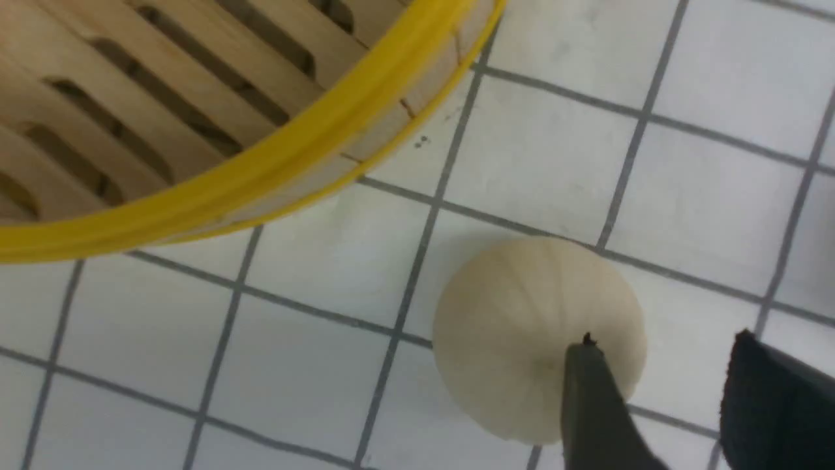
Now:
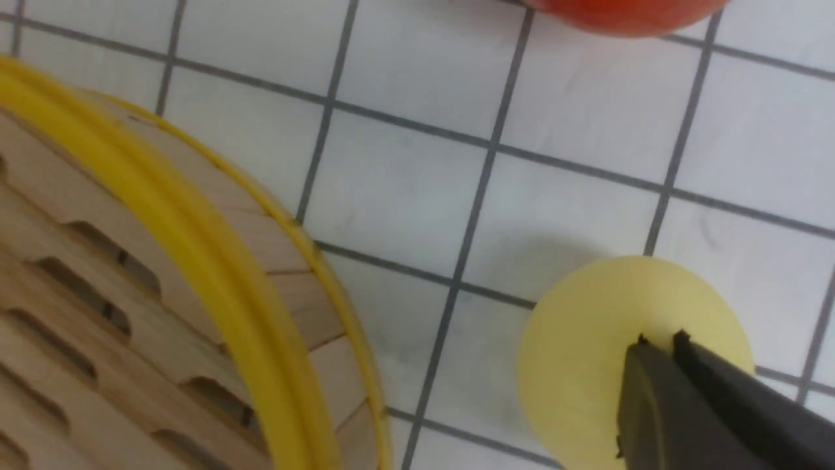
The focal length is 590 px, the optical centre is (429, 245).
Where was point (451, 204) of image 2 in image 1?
out of view
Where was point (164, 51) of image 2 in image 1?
out of view
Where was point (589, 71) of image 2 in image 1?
out of view
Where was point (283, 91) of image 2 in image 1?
out of view
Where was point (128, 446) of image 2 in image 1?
out of view
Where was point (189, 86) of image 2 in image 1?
out of view
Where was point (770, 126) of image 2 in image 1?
out of view
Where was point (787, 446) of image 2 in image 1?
on the gripper
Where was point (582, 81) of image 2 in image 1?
out of view
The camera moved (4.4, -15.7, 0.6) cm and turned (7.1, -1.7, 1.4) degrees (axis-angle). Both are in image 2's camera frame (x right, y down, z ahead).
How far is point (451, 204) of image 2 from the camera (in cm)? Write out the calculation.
In image 1: out of view, so can't triangulate
Estimated depth ~ 16.9 cm
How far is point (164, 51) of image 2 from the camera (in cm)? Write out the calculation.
In image 1: out of view, so can't triangulate
Estimated depth ~ 17.8 cm
